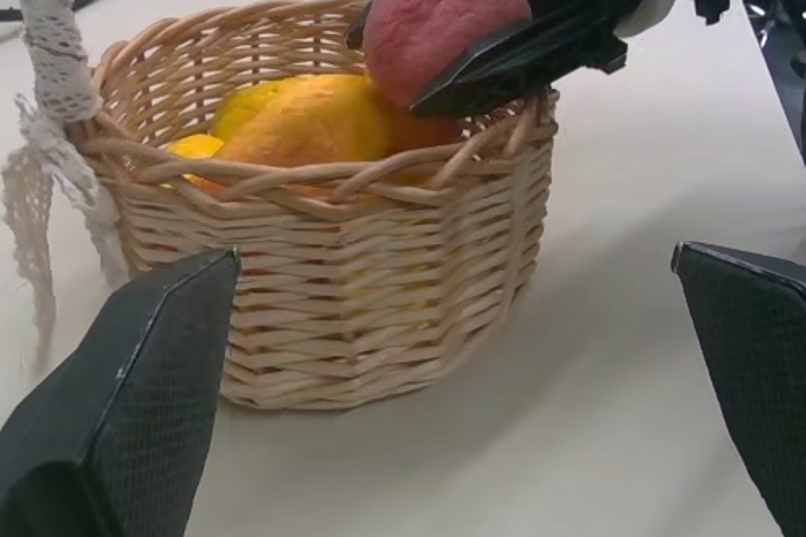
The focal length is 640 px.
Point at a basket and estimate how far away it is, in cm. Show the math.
Position in the image: (387, 267)
Edges: (117, 203), (546, 203)
Span in pixels = 546 - 117 = 429 px
Real span: about 14.6 cm
Distance from the camera = focal length * real span / span in pixels = 640 * 14.6 / 429 = 21.8 cm
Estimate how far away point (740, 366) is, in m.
0.085
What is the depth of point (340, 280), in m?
0.199
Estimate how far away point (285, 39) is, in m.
0.338
